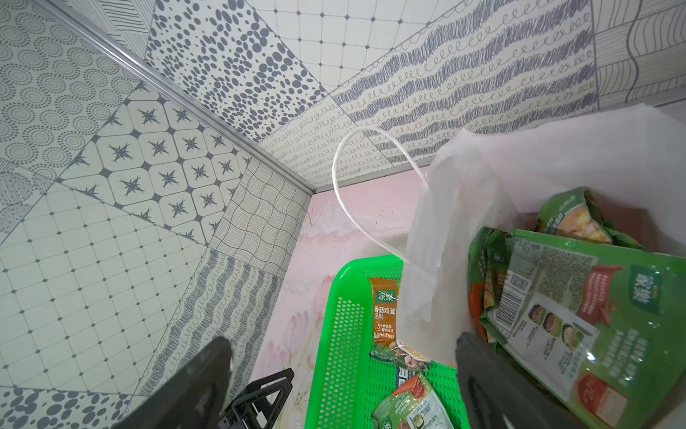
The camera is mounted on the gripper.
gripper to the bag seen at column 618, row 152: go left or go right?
right
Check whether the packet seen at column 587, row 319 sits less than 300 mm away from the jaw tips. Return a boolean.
true
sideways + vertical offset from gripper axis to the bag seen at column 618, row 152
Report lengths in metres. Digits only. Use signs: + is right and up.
(0.210, 0.043)
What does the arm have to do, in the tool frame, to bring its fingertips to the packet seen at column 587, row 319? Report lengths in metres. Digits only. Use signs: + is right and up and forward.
(0.200, -0.073, 0.076)
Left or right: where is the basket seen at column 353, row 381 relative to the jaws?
right
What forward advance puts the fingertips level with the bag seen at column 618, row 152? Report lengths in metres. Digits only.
0.120
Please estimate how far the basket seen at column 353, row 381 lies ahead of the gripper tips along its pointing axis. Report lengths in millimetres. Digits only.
208
